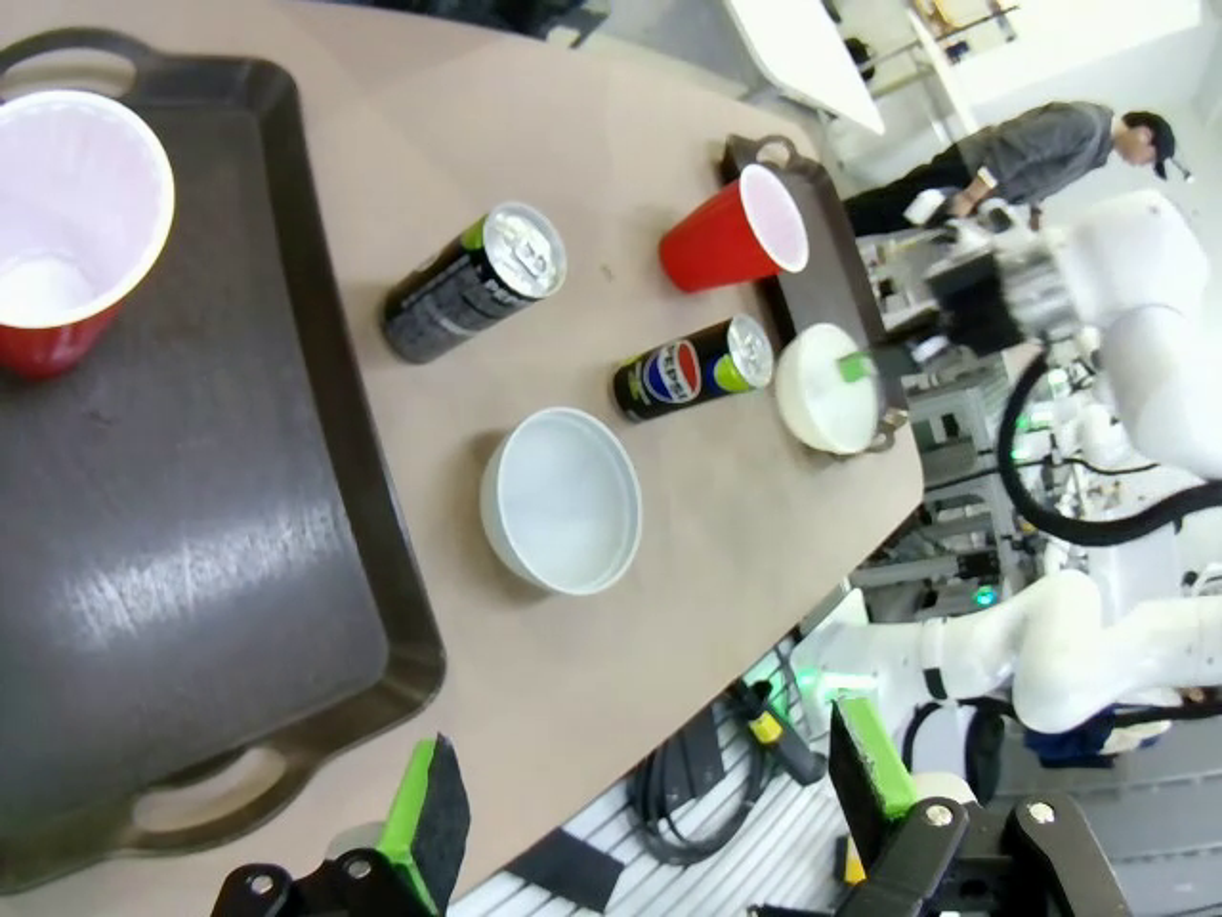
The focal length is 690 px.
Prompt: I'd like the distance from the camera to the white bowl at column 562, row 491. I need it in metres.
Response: 0.470 m

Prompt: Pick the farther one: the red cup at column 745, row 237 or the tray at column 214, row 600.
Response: the red cup

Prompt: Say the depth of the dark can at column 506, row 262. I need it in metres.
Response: 0.327 m

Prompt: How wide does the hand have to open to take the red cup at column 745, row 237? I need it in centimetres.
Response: 8.0 cm

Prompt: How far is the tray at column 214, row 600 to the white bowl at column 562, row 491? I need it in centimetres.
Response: 23.9 cm

